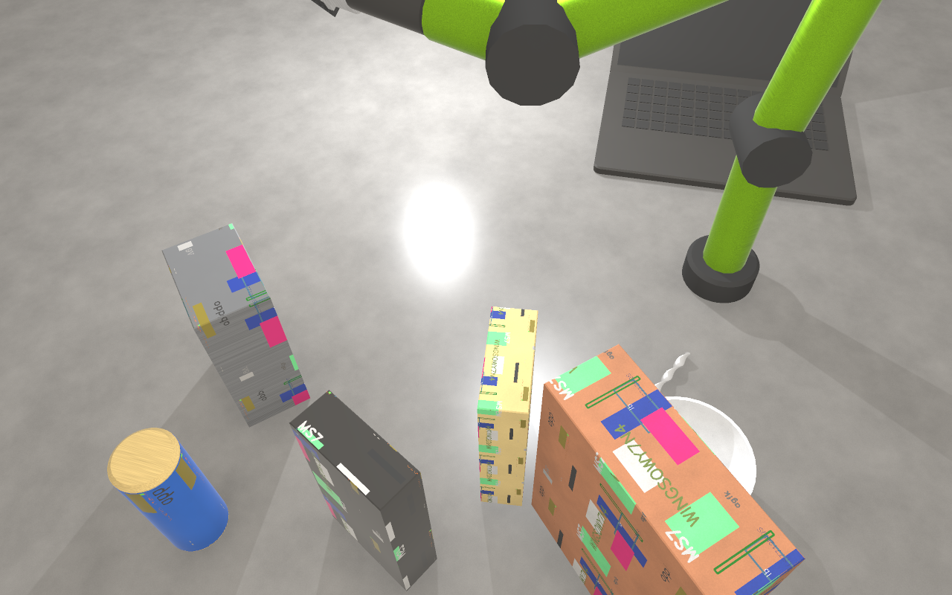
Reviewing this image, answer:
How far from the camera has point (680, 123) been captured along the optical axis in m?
0.951

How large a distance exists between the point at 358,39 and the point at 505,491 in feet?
2.590

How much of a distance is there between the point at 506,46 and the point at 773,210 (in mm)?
553

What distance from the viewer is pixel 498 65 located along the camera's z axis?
1.452 ft

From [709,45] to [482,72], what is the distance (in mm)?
323

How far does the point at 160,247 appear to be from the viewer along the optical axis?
33.38 inches

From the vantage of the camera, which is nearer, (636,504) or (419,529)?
(636,504)

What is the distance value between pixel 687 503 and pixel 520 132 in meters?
0.649

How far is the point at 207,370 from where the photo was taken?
2.420ft

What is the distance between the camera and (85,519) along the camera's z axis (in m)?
0.641

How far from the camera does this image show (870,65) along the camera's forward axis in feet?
3.431

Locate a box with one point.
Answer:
(368, 487)

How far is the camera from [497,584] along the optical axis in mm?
599

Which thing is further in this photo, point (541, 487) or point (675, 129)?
point (675, 129)

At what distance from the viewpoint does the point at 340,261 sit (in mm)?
828

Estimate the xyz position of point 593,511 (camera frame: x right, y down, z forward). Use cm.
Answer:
(8.2, 15.0, 49.7)

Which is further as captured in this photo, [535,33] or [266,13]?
[266,13]

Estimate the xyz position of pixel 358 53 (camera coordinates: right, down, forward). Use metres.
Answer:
(-0.180, -0.374, 1.091)
